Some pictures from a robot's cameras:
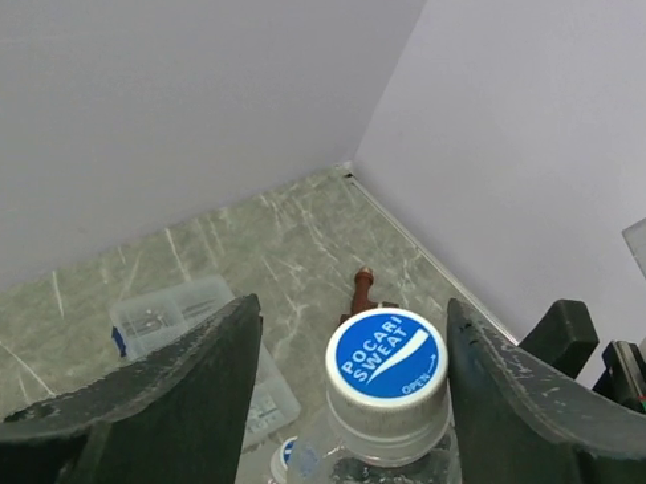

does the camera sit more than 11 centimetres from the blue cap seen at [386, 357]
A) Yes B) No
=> A
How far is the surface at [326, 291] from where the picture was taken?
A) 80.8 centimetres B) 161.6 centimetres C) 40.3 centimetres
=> A
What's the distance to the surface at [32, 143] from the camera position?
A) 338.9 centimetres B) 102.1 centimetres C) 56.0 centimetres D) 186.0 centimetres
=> C
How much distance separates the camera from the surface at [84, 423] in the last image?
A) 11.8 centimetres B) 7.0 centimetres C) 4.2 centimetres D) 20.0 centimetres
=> B
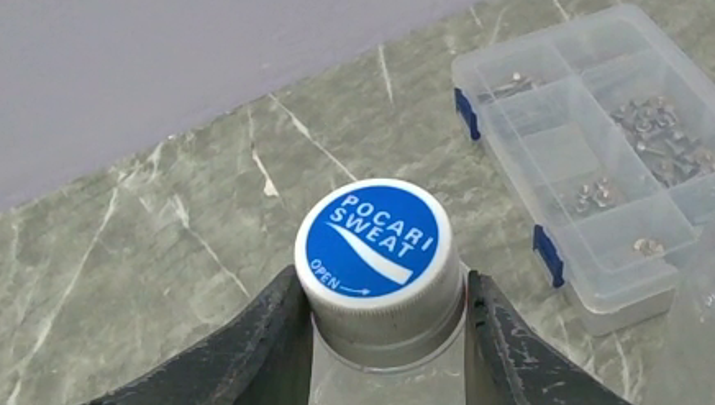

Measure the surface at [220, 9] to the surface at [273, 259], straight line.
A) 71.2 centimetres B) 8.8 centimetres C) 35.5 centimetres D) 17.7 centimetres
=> D
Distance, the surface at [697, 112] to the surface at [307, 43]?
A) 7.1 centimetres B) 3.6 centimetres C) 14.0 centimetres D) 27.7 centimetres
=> D
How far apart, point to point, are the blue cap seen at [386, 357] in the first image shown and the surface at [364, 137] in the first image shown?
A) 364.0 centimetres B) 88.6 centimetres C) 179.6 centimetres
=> B
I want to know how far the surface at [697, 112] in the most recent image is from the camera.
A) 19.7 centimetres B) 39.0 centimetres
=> B
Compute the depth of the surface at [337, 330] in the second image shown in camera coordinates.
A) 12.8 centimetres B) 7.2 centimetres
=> A
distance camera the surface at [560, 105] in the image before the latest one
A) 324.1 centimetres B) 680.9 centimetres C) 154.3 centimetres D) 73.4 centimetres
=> D
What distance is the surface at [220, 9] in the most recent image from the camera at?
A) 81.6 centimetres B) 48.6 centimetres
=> B
